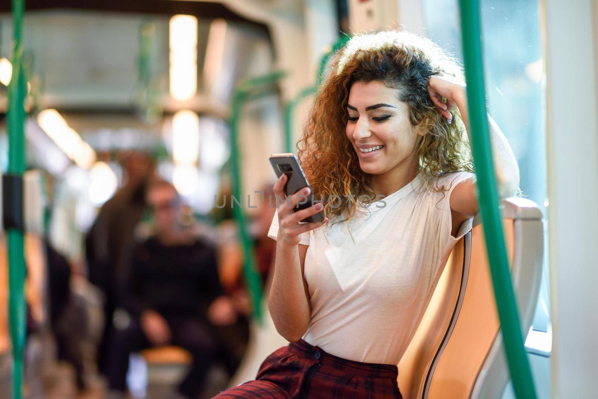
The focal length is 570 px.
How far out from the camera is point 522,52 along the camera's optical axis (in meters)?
1.33

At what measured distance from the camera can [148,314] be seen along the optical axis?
314 centimetres

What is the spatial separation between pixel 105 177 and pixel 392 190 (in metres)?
11.9

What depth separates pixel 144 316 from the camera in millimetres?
3143

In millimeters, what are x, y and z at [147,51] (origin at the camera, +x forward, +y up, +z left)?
(3412, 885, 910)

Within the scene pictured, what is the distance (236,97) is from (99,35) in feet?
7.58

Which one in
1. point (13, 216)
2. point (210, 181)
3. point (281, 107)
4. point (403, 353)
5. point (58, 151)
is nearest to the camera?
point (403, 353)

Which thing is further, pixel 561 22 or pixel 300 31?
pixel 300 31

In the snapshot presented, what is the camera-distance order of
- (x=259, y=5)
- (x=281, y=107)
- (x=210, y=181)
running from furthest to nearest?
(x=210, y=181) > (x=281, y=107) > (x=259, y=5)

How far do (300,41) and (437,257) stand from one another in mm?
2258

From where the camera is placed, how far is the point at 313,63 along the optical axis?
3016 mm

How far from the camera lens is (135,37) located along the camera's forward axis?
5.14 m

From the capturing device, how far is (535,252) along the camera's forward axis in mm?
995

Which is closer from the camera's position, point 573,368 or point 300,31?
point 573,368

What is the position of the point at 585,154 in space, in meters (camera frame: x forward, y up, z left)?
(1.11, 0.09, -0.56)

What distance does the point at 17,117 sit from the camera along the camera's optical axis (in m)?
2.00

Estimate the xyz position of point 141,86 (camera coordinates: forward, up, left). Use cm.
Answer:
(425, 84, 117)

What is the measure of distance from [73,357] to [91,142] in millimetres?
5895

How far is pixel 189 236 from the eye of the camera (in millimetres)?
3373

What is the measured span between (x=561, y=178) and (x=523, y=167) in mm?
224

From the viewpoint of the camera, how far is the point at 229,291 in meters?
3.57

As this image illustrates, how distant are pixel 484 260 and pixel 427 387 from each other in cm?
30

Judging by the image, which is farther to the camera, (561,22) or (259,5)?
(259,5)
